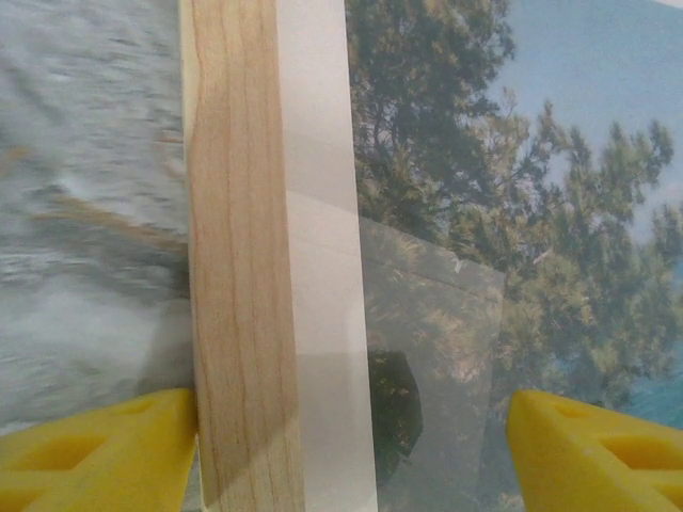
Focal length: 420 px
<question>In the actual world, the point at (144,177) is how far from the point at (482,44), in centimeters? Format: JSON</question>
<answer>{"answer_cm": 11.3}</answer>
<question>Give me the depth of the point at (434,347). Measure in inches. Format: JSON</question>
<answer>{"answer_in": 4.8}</answer>
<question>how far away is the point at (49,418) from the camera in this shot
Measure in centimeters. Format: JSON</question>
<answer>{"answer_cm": 8.7}</answer>
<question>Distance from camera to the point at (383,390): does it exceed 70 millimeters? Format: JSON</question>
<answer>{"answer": true}</answer>
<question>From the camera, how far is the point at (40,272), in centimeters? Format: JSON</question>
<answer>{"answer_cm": 8.8}</answer>
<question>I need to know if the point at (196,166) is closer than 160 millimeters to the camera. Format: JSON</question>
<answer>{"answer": true}</answer>
